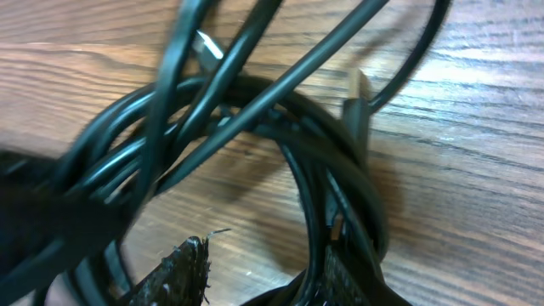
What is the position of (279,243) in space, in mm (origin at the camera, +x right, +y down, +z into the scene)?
(5, 46, 138)

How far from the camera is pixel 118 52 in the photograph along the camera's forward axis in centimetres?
18.3

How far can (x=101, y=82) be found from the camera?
0.622 ft

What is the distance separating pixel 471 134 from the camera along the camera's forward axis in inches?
4.23

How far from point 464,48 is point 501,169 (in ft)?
0.162

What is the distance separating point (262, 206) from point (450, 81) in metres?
0.100

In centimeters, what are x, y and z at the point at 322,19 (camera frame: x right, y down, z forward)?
(2.5, -6.3, 13.1)

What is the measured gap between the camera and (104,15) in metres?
0.189

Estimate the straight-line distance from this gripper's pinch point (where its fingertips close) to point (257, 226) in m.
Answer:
0.049

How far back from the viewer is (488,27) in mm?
106

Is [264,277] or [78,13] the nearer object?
[264,277]

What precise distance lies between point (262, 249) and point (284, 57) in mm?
98

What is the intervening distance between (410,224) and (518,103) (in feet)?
0.199

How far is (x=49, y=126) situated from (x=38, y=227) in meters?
0.197

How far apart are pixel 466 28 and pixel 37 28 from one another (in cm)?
29.0

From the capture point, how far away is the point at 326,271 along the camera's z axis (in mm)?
92

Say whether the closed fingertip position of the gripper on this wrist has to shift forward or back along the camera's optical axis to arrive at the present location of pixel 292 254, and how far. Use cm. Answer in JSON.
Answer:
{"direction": "forward", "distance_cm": 4.1}

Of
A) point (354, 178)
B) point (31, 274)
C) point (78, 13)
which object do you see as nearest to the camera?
point (31, 274)

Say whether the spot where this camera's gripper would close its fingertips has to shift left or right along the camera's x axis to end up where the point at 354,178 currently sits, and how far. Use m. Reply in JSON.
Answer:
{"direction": "right", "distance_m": 0.027}

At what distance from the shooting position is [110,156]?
0.232ft

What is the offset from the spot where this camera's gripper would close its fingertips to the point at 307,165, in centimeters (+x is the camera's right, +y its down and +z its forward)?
(1.3, -3.0, 0.2)

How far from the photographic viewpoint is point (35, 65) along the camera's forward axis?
22.0 centimetres

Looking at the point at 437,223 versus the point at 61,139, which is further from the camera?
the point at 61,139

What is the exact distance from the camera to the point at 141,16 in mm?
176

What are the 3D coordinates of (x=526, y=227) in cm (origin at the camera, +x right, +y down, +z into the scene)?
(9.5, 2.8, 10.1)

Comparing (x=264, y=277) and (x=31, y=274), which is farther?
(x=264, y=277)

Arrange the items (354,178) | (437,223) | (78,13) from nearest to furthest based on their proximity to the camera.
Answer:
(354,178), (437,223), (78,13)
